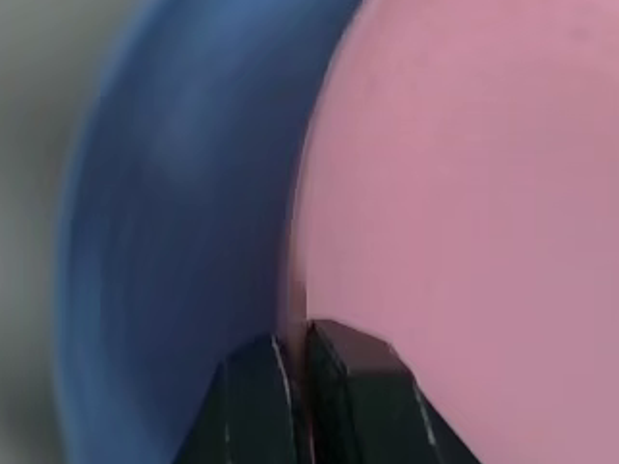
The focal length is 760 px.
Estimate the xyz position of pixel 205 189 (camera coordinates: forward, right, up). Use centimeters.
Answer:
(14.9, -2.1, 0.8)

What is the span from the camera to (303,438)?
0.248ft

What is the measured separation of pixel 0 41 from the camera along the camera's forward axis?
0.14 m

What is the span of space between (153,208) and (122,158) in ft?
0.04

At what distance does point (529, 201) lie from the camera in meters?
0.17

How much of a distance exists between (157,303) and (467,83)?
7.7cm

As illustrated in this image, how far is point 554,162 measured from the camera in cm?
17.6

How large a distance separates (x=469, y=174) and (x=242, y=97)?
1.89 inches

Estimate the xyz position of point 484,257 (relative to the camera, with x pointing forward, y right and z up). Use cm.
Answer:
(15.2, 3.3, -0.5)

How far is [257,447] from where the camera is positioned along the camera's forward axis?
0.224ft

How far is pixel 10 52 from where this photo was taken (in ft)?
0.47

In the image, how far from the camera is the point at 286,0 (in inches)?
6.90

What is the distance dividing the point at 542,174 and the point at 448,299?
0.05 meters

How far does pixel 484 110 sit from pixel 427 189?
0.03 meters

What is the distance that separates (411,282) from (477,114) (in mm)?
43

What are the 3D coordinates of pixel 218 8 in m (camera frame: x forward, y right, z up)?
(0.167, -0.020, 0.048)

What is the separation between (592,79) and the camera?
190mm

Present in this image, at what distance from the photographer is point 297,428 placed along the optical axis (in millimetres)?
74
